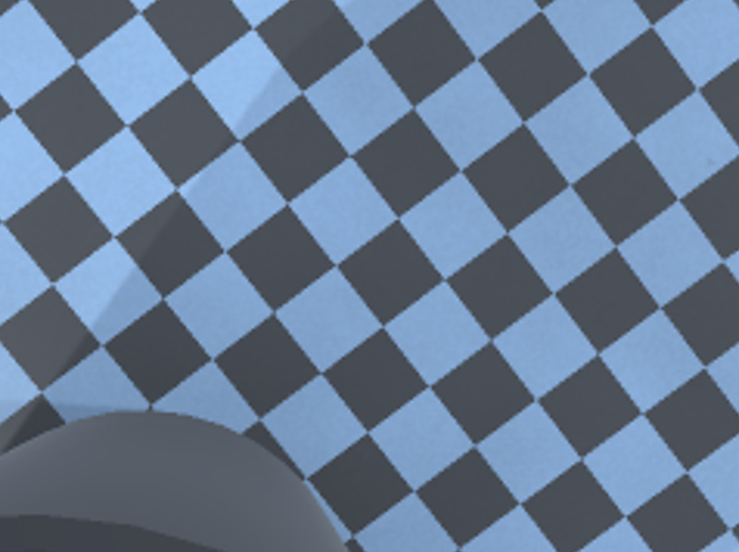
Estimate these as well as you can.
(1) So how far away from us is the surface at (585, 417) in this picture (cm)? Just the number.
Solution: 20.7
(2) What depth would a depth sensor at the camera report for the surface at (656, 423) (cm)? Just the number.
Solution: 20.8
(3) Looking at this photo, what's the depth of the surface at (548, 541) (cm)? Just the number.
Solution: 21.0
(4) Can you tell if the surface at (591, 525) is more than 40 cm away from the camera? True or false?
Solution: false
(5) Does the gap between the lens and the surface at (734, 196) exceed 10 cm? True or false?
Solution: true
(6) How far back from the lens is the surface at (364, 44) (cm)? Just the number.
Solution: 19.8
